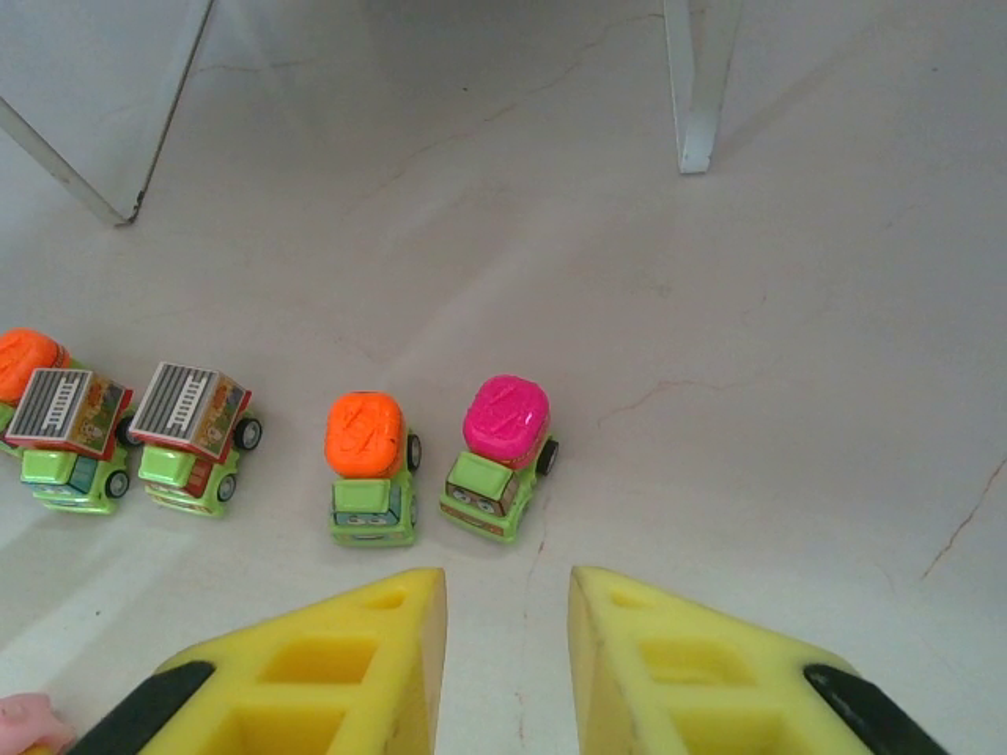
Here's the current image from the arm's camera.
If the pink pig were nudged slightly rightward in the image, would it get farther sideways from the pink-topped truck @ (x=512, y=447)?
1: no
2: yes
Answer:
1
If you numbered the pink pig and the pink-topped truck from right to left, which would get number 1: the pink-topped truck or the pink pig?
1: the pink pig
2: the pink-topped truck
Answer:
2
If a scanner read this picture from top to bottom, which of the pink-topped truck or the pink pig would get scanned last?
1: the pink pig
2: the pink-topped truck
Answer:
1
